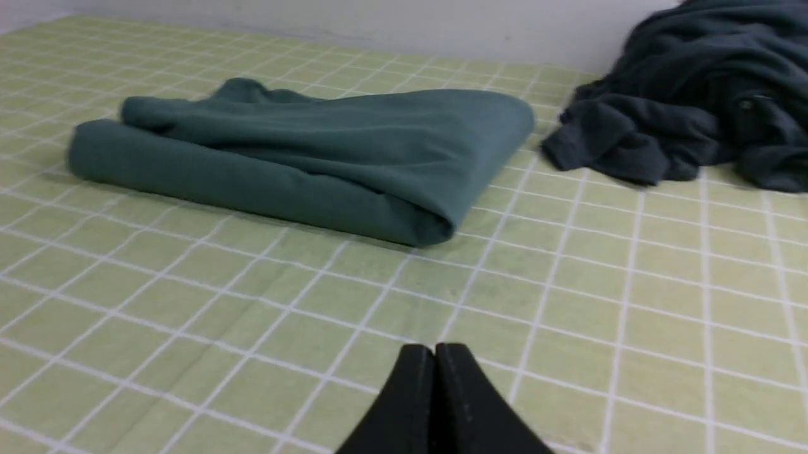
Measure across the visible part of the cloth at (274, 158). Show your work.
Real size ≈ 34.8 cm
Opposite edges: (70, 148), (498, 170)
Size in the image = √((498 − 70)² + (170 − 148)²) = 429 px
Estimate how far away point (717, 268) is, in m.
0.366
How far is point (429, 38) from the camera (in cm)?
75.0
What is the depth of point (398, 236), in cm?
37.7
